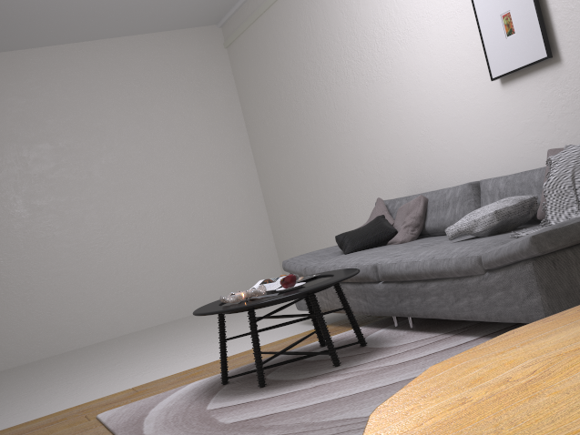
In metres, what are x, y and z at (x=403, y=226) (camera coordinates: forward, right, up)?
(5.53, 0.79, -0.06)

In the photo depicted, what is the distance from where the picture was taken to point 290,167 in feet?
28.3

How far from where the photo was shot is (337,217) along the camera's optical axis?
7826 mm

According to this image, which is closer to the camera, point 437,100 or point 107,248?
point 437,100

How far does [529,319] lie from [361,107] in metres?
3.68

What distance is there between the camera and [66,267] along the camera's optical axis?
344 inches

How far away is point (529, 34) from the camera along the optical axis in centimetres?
464

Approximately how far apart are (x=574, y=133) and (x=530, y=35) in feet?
2.08

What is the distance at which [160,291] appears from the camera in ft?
29.8

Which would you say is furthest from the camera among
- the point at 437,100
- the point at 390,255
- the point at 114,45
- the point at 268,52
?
the point at 114,45

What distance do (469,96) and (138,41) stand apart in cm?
492

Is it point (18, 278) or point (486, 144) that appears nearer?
point (486, 144)

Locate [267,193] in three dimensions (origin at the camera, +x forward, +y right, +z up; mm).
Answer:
(9437, -261, 283)

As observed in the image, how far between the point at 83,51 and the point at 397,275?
575 cm

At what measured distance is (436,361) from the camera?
12.1ft

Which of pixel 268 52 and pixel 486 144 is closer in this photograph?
pixel 486 144

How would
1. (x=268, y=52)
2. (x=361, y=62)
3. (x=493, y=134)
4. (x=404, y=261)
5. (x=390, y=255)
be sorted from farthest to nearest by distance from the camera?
(x=268, y=52) > (x=361, y=62) > (x=493, y=134) > (x=390, y=255) > (x=404, y=261)

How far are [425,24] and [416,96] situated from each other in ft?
1.89

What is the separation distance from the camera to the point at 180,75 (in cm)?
935

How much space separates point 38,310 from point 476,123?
17.3 feet

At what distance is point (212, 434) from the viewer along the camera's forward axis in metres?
3.46

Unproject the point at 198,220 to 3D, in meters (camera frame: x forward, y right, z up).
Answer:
(9.29, -1.04, -0.03)

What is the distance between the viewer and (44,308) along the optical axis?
8.63 meters
